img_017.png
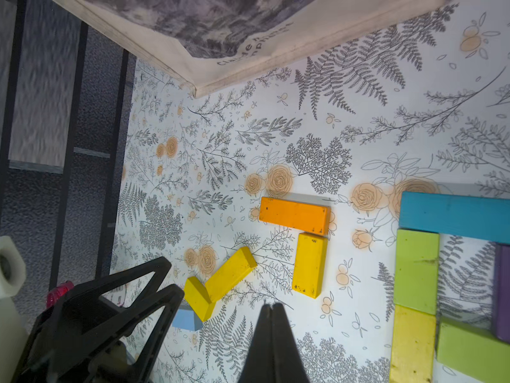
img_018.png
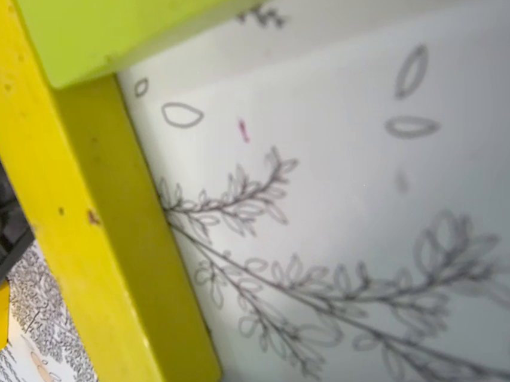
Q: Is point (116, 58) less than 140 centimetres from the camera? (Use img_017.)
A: Yes.
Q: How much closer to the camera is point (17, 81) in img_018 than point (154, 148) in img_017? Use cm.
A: 41.3 centimetres.
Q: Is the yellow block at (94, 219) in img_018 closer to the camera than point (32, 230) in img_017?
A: Yes.
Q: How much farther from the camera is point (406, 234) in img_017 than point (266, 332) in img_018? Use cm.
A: 9.9 centimetres.
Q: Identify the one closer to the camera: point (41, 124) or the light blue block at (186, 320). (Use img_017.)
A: The light blue block at (186, 320).
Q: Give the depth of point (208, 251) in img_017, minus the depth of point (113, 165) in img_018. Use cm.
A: 28.1 centimetres.
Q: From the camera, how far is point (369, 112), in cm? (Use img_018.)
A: 5.0 centimetres.
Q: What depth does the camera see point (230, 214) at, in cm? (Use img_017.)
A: 32.2 centimetres.
